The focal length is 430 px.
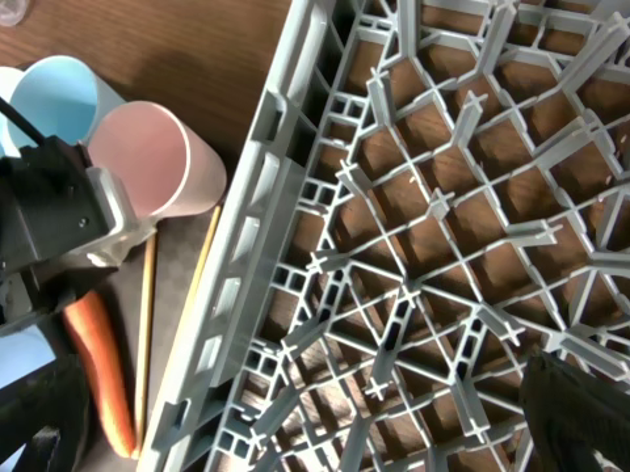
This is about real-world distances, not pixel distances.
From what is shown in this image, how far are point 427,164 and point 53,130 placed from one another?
0.932ft

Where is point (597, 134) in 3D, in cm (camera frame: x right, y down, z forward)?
(18.0, -6.5, 27.3)

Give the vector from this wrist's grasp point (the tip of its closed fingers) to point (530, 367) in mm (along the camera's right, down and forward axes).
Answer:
(47, -7, -6)

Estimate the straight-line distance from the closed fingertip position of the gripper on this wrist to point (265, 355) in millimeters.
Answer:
239

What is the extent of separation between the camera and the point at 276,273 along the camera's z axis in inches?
12.71

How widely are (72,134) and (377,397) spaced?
31.2 centimetres

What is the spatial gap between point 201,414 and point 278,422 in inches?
2.39

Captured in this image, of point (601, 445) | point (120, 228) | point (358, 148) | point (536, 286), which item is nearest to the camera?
point (601, 445)

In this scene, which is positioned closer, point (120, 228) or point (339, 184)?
point (120, 228)

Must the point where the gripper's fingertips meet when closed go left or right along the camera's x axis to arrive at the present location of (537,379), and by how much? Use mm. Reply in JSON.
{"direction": "right", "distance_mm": 47}

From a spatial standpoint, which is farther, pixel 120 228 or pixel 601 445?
pixel 120 228

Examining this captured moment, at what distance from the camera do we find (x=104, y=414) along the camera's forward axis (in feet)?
1.12

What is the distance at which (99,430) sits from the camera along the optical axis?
1.186ft

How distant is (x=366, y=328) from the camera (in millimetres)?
311

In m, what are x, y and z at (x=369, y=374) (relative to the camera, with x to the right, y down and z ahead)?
(0.040, 0.101, 0.312)

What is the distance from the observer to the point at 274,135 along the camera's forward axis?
255mm

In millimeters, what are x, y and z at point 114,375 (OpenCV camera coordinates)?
(-166, 116, 349)

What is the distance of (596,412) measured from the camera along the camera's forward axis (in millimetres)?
70

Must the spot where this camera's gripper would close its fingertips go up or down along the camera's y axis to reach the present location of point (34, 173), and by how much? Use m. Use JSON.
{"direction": "up", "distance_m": 0.068}

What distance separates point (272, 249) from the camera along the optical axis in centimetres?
30.3

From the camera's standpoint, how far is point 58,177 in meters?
0.22

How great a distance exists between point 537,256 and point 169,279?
279 mm

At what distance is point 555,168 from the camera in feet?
0.94

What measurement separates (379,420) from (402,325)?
0.238 ft

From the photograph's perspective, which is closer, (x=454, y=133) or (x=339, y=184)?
(x=454, y=133)

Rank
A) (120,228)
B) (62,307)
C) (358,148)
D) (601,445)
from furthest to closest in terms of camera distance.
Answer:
1. (358,148)
2. (62,307)
3. (120,228)
4. (601,445)
